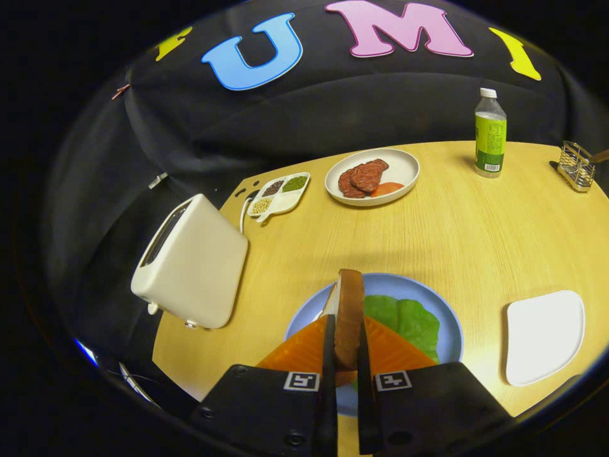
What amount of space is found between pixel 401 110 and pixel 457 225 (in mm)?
427

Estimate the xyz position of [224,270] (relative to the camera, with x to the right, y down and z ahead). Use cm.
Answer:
(-13.9, 7.9, 33.3)

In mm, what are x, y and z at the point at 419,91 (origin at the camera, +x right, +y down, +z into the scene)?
(279, -445, 383)

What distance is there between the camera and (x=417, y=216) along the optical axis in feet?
1.020

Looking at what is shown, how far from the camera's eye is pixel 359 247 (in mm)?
321

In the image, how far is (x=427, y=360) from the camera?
68mm

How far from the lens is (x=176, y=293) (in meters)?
0.237

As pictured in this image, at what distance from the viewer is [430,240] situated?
0.267m

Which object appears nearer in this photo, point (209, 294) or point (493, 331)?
point (493, 331)

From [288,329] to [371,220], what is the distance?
244mm

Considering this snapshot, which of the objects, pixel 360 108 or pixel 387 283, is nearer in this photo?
pixel 387 283

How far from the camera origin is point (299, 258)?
362 millimetres

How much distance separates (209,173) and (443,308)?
94.2 centimetres

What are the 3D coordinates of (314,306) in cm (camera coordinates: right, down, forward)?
(1.0, 11.0, 24.3)

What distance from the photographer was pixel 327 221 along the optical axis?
400 millimetres

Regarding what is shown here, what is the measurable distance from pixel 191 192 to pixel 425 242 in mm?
962

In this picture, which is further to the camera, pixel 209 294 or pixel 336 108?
pixel 336 108

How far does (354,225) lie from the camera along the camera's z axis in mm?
361

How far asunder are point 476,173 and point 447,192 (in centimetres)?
10.9

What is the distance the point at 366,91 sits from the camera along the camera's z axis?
43.8 cm

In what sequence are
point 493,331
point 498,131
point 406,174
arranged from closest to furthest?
point 493,331 < point 498,131 < point 406,174

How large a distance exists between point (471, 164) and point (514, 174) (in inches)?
4.33

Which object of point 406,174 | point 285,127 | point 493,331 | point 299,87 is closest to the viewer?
point 493,331
